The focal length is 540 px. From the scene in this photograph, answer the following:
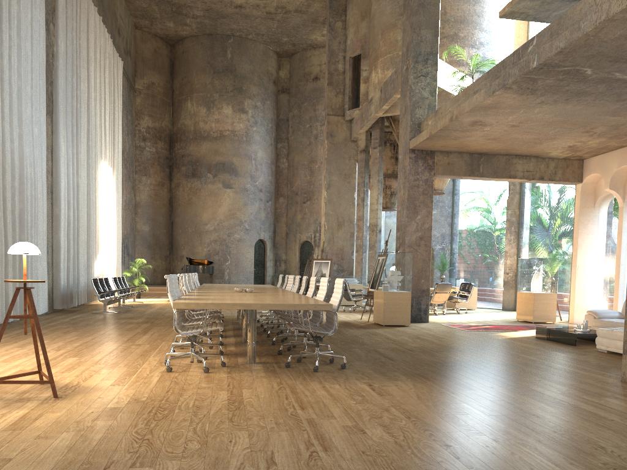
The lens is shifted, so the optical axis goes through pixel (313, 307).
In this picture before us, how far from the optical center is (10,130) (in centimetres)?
972

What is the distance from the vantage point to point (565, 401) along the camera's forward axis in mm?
4714

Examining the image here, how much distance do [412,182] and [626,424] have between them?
874 cm

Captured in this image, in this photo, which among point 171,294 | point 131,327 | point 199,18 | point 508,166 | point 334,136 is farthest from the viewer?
point 199,18

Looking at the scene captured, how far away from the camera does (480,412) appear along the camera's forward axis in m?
4.27

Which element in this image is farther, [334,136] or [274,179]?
[274,179]

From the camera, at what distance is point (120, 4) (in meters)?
20.3

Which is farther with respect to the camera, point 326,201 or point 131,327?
point 326,201

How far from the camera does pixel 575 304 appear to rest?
506 inches

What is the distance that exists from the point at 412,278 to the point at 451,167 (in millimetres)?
2629

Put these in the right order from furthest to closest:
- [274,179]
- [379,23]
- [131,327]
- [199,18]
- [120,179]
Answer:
1. [274,179]
2. [199,18]
3. [120,179]
4. [379,23]
5. [131,327]

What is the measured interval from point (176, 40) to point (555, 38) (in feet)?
71.6

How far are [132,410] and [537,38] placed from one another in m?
7.18

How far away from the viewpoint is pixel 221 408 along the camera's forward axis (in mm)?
4221

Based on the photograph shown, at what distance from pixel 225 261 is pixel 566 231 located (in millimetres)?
22225

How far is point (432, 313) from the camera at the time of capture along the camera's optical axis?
15469 millimetres

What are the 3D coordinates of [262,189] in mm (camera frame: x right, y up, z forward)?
(-2379, 5576, 25347)

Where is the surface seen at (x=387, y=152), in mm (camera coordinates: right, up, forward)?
(2776, 5836, 20244)

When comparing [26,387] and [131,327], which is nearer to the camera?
[26,387]

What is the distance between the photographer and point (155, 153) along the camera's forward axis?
80.6 feet

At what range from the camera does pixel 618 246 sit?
471 inches

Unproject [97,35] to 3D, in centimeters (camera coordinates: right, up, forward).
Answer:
(-642, 808, 1595)

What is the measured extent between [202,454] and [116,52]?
1943cm
